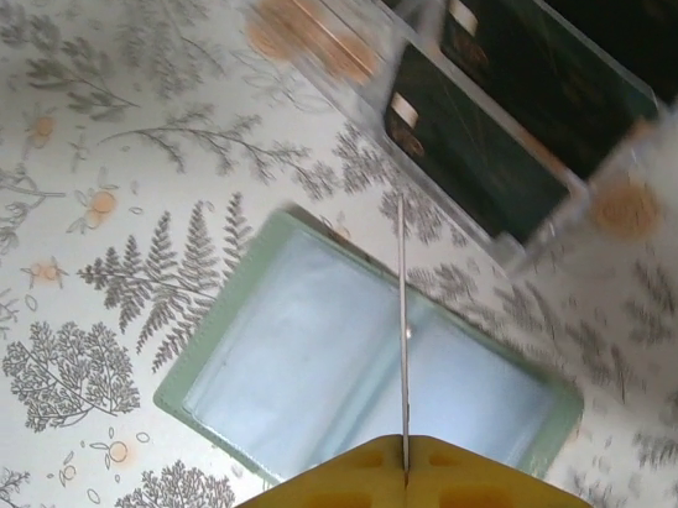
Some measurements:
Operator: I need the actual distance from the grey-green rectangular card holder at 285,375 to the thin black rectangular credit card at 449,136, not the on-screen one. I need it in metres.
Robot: Just about 0.126 meters.
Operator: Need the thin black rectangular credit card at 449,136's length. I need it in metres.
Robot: Estimated 0.083 meters.
